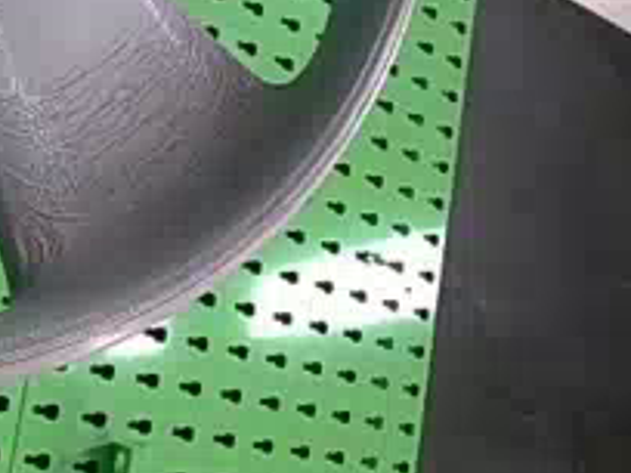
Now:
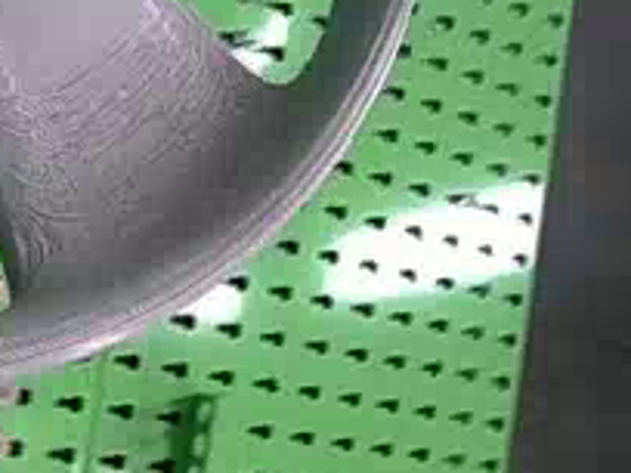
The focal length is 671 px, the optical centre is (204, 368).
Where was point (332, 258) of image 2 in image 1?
[248, 310]
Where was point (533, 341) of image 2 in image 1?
[433, 393]
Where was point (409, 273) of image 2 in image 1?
[321, 325]
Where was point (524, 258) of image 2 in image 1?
[425, 312]
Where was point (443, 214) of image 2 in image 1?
[352, 270]
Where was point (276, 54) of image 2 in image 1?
hidden
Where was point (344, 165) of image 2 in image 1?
hidden
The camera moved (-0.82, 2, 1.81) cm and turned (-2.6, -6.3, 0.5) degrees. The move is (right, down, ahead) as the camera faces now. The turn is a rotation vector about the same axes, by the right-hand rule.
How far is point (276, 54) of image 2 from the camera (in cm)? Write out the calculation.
In image 1: hidden, so can't triangulate
Estimated depth ≈ 71.7 cm
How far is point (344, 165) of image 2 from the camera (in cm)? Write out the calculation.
In image 1: hidden, so can't triangulate
Estimated depth ≈ 73.5 cm
